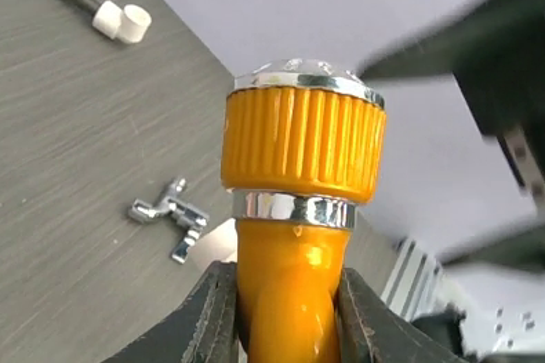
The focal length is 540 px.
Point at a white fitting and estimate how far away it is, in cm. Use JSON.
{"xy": [124, 24], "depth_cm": 66.2}
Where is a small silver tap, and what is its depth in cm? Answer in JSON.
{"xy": [189, 217], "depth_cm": 59.0}
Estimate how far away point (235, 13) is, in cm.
82.7
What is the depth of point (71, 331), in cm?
45.8
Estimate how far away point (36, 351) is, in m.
0.43
